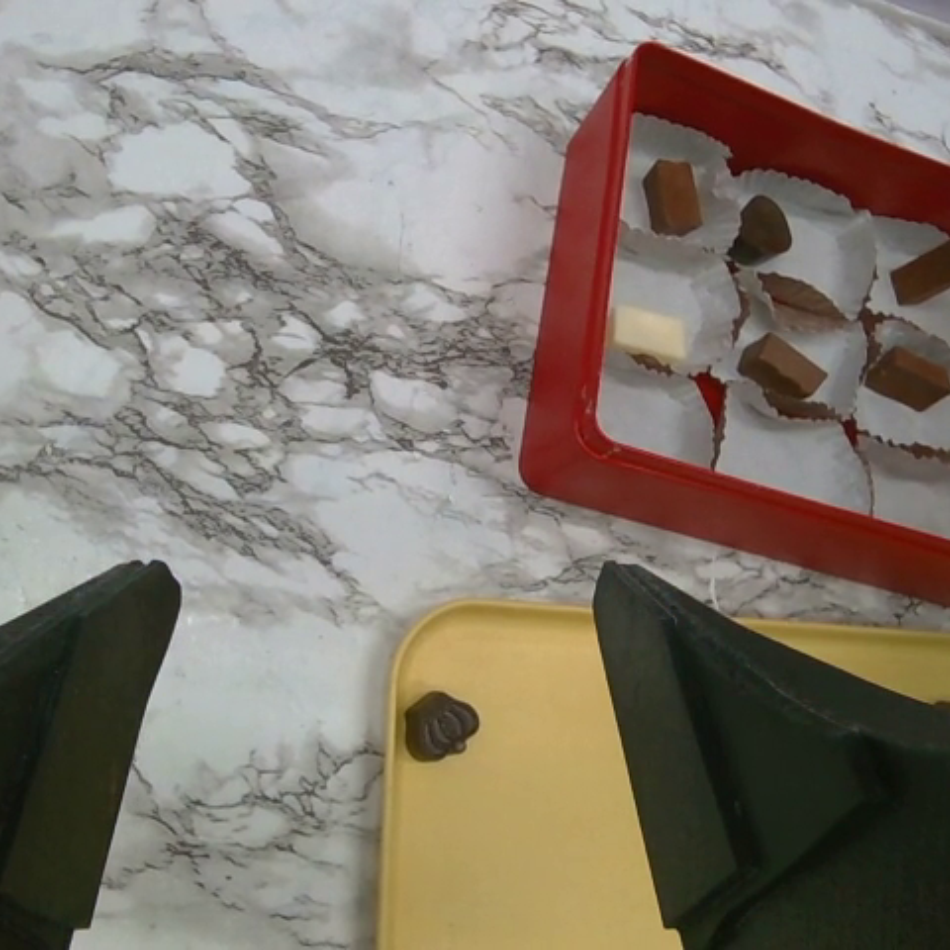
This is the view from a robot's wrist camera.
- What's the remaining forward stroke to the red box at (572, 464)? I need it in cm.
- 11.8 centimeters
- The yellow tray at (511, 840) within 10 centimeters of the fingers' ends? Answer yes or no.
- no
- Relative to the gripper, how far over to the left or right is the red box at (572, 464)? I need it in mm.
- right: 68 millimeters
